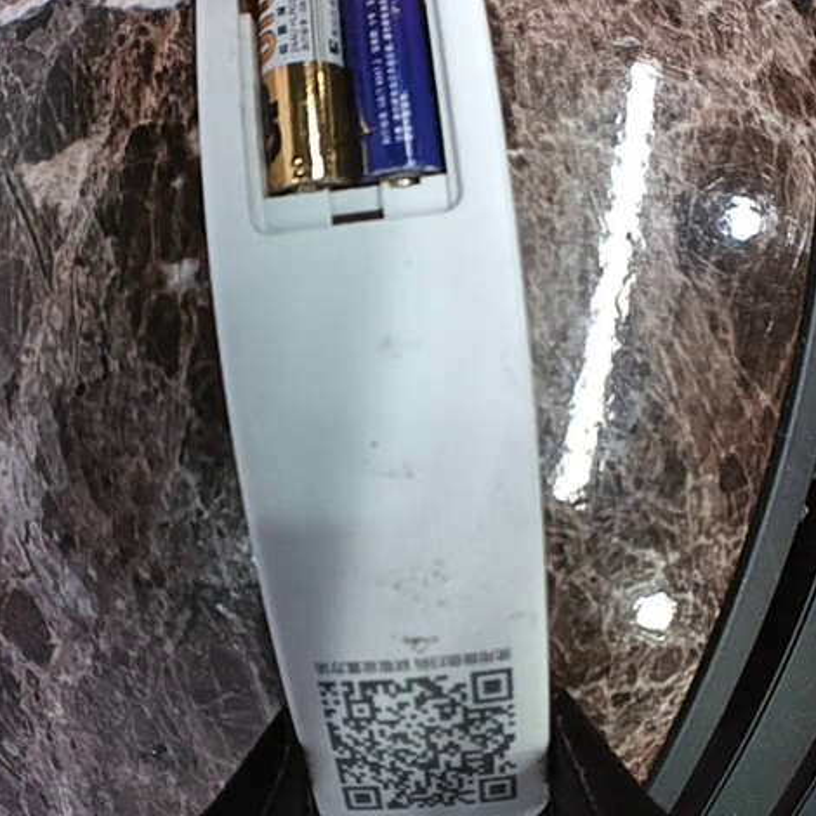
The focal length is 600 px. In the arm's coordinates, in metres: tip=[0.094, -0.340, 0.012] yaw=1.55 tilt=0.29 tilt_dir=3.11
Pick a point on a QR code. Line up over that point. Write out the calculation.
QR code: pixel (421, 740)
Spot straight below the gripper: (430, 717)
Gap right in the image ≈ -0.002 m
Gap up in the image ≈ 0.012 m, after correcting for the viewing angle (in raw pixels, the point is below the landing spot)
Image right, in the arm's axes = (cos(yaw), sin(yaw)) = (cos(1.55), sin(1.55)) = (0.021, 1.000)
Image up, in the arm's axes = (-sin(yaw), cos(yaw)) = (-1.000, 0.021)
Move = gap right × image right + gap up × image up = -0.002 × (0.021, 1.000) + 0.012 × (-1.000, 0.021) = (-0.012, -0.002) m
Goal = tip + move = (0.094, -0.340) + (-0.012, -0.002) = (0.082, -0.342) m
Distance to move = √((-0.012)² + (-0.002)²) = 0.012 m
Already lined up (within 0.02 m)? 0.012 < 0.02, so yes
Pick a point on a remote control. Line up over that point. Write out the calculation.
Remote control: pixel (370, 417)
Spot straight below the gripper: (430, 717)
Gap right in the image ≈ -0.006 m
Gap up in the image ≈ 0.056 m
Image right, in the arm's axes = (cos(yaw), sin(yaw)) = (cos(1.55), sin(1.55)) = (0.021, 1.000)
Image up, in the arm's axes = (-sin(yaw), cos(yaw)) = (-1.000, 0.021)
Move = gap right × image right + gap up × image up = -0.006 × (0.021, 1.000) + 0.056 × (-1.000, 0.021) = (-0.056, -0.005) m
Goal = tip + move = (0.094, -0.340) + (-0.056, -0.005) = (0.038, -0.345) m
Distance to move = √((-0.056)² + (-0.005)²) = 0.056 m
Already lined up (within 0.02 m)? 0.056 ≥ 0.02, so no
